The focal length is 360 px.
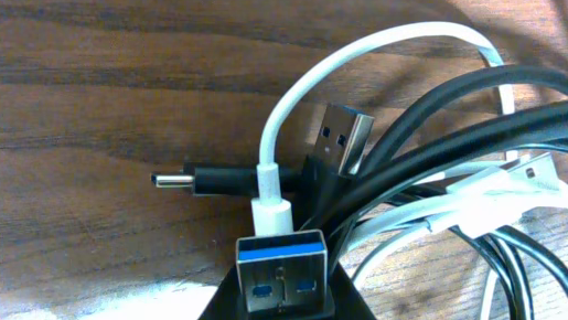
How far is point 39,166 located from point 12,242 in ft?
0.061

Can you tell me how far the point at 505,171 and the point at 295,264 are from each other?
5.6 centimetres

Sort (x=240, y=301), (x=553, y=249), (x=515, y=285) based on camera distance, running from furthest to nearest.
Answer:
(x=553, y=249) > (x=515, y=285) > (x=240, y=301)

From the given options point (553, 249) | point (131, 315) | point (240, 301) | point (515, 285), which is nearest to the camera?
point (240, 301)

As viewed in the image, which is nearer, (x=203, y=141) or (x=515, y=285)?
(x=203, y=141)

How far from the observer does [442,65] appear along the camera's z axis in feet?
0.314

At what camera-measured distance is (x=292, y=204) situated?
0.088m

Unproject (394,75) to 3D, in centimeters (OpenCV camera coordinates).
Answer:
(2.9, -2.2, 9.2)

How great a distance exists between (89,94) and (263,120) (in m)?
0.037

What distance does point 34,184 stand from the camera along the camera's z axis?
7.5cm

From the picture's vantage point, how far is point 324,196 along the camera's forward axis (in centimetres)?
8.0

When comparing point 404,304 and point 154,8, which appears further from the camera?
point 404,304

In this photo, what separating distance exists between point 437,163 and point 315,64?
36 mm

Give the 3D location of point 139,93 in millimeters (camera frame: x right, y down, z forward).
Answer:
(-31, -14, 76)

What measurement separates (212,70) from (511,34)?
0.084m

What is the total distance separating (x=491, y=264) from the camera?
0.364ft

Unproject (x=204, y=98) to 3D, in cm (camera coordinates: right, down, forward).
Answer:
(-1.8, -1.4, 8.0)

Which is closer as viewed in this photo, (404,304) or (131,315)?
(131,315)

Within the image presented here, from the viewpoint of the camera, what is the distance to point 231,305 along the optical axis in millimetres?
68

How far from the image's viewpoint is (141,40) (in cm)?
7.3

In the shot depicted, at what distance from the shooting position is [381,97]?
9.3 centimetres

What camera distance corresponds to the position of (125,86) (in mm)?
75

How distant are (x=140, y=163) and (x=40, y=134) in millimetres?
20
